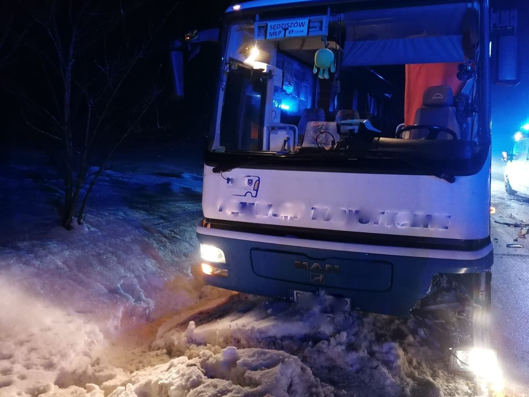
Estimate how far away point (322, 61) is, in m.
3.600
